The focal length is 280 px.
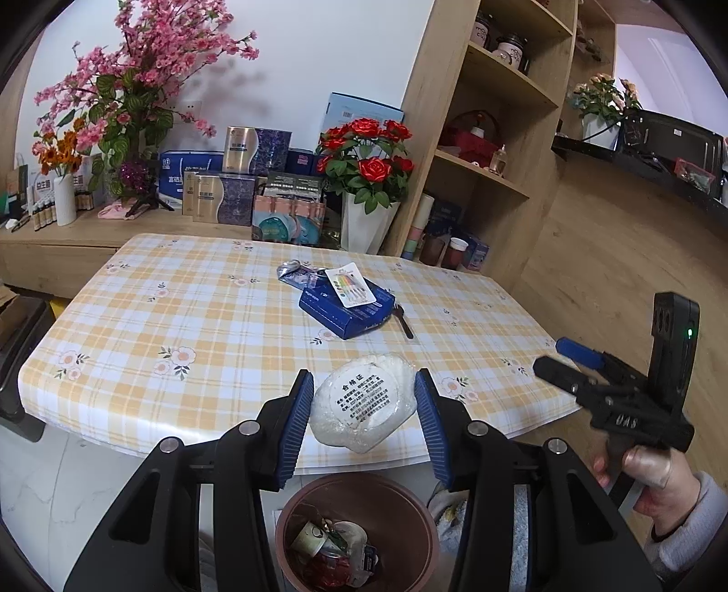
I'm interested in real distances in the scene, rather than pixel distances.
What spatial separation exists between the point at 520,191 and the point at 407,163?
404mm

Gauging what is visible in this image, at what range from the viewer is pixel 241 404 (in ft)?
1.023

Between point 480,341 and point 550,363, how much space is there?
1.427ft

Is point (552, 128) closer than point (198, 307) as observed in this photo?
No

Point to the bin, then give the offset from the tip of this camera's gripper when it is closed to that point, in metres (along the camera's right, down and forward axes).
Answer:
[360,533], offset (-0.004, 0.503, 0.360)

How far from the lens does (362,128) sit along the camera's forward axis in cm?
60.2

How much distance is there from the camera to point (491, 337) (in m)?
0.608

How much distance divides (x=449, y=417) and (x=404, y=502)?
0.454 metres

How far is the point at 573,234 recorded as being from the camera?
73.5 cm

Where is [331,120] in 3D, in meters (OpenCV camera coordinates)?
(-0.105, -0.633, 0.821)

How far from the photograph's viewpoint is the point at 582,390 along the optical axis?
14.0 cm

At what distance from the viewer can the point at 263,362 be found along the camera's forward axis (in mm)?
380

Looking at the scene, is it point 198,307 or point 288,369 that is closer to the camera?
point 288,369

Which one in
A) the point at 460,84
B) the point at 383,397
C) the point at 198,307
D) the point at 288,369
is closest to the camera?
the point at 383,397

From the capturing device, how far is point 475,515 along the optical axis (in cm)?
4.3

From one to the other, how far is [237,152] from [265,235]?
1.046 ft

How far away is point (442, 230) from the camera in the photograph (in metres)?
1.128

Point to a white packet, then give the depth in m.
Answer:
(364, 405), 0.111 m

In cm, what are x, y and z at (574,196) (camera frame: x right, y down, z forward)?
(74.5, -37.2, 71.8)
